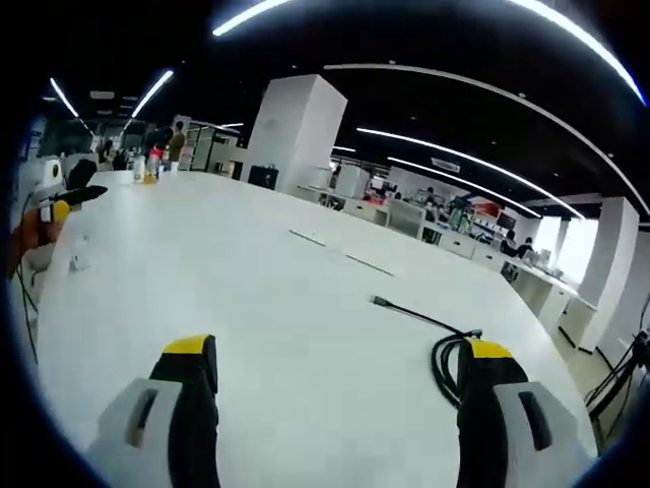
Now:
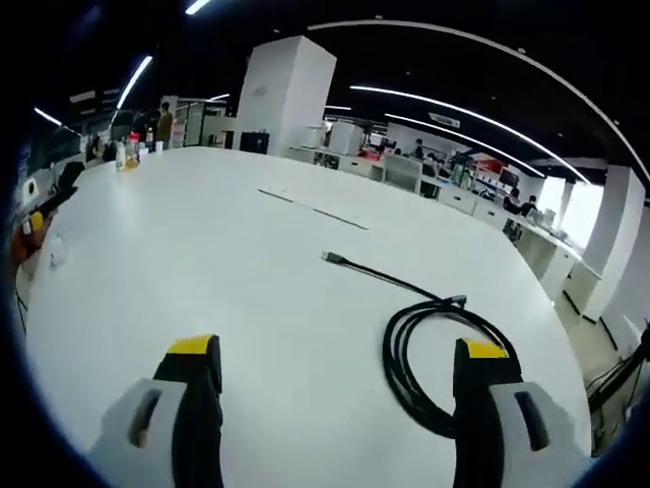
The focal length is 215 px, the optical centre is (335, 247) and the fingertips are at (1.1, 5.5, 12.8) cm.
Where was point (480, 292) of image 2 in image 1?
[489, 326]
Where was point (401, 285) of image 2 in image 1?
[433, 323]
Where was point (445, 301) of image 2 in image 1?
[466, 334]
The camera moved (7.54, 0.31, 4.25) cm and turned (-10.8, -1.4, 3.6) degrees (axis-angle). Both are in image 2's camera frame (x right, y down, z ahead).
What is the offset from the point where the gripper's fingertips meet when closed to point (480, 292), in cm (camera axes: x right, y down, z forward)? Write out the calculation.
Same point in image 1: (489, 326)
Lens distortion: too large to triangulate
Depth by eye ≈ 26.9 cm
Right of the camera ≈ 22.2 cm
Down from the camera ≈ 6.9 cm
From the fingertips = (right, down, depth) - fingertips = (22.2, 6.9, 26.9) - (1.1, 5.5, 12.8) = (21.1, 1.4, 14.1) cm
Between the fingers? no
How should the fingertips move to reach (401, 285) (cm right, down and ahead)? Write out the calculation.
Same point in image 1: (433, 323)
Lens distortion: too large to triangulate
Depth by eye ≈ 25.5 cm
Right of the camera ≈ 8.2 cm
Down from the camera ≈ 4.7 cm
From the fingertips = (right, down, depth) - fingertips = (8.2, 4.7, 25.5) - (1.1, 5.5, 12.8) = (7.1, -0.8, 12.7) cm
Between the fingers? no
